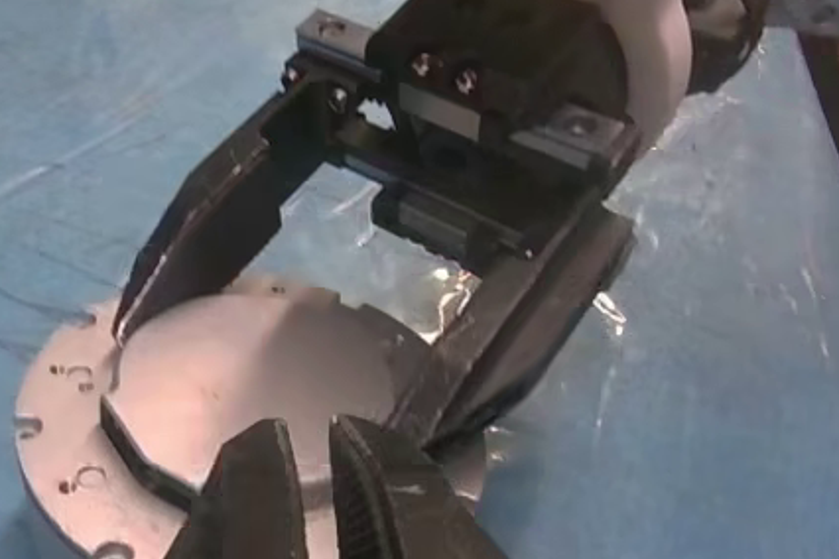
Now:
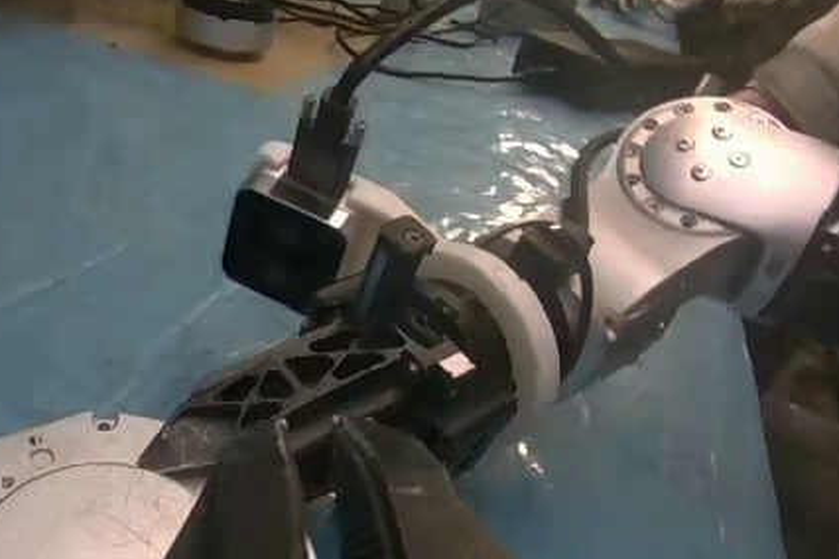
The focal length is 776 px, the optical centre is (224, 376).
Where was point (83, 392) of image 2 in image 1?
[88, 274]
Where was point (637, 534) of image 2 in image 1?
[724, 361]
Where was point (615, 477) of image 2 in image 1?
[693, 304]
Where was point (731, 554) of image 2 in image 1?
[838, 372]
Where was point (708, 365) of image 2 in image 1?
[790, 179]
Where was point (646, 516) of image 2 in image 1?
[734, 342]
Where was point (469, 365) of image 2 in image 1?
moved
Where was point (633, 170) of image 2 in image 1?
moved
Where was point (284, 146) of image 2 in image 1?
moved
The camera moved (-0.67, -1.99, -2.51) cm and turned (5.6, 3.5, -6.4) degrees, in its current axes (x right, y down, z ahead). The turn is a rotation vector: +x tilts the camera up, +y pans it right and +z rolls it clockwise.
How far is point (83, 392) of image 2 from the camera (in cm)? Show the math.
In image 1: (88, 274)
Lens distortion: small
With the camera's turn undone = (88, 274) rotated by (-5.6, -3.5, 6.4) degrees = (48, 332)
Shift in y = 332 − 392 = -60 px
Pixels from centre = 332 − 376 = -44 px
Depth = (focal length × move down − pixels from centre × move ahead) / shift = (776 × (-1.99) − (-44) × (-2.51)) / (-60) = (-1544.24 − 110.44) / (-60) = -1654.68 / (-60) = 27.6 cm
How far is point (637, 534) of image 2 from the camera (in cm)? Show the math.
In image 1: (724, 361)
Lens distortion: too large to triangulate
Depth ≈ 26.1 cm
